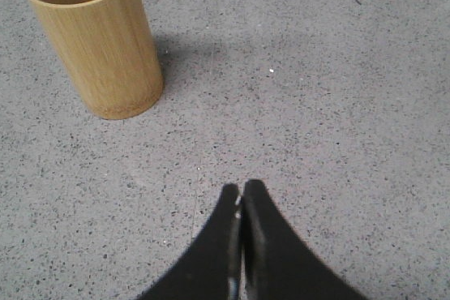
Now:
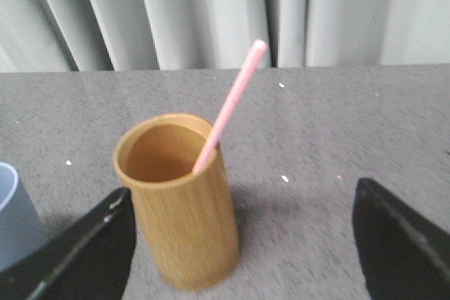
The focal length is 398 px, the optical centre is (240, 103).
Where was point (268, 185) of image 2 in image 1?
[192, 34]
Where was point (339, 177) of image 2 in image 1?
[258, 25]
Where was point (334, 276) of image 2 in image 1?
[247, 101]
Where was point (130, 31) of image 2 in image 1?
out of view
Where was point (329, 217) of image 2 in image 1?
[247, 57]
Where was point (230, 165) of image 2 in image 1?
[154, 18]
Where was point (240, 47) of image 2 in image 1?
out of view
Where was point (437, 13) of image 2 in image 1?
out of view
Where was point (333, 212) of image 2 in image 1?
[251, 53]
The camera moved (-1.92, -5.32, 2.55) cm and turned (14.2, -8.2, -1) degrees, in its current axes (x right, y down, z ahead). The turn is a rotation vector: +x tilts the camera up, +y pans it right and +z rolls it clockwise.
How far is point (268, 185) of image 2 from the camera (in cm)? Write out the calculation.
In image 1: (192, 34)
Lens distortion: small
Corrected for the turn = (192, 34) rotated by (-14.2, 8.2, 1) degrees = (250, 133)
Shift in y = 133 - 185 = -52 px
Pixels from centre = 133 - 103 = 30 px
Depth = (focal length × move down - pixels from centre × move ahead) / shift = (398 × (-5.32) - 30 × 2.55) / (-52) = (-2117.36 - 76.5) / (-52) = -2193.86 / (-52) = 42.2 cm
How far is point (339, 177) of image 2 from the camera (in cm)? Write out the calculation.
In image 1: (258, 25)
Lens distortion: small
Corrected for the turn = (258, 25) rotated by (-14.2, 8.2, 1) degrees = (316, 125)
Shift in y = 125 - 177 = -52 px
Pixels from centre = 125 - 103 = 22 px
Depth = (focal length × move down - pixels from centre × move ahead) / shift = (398 × (-5.32) - 22 × 2.55) / (-52) = (-2117.36 - 56.1) / (-52) = -2173.46 / (-52) = 41.8 cm
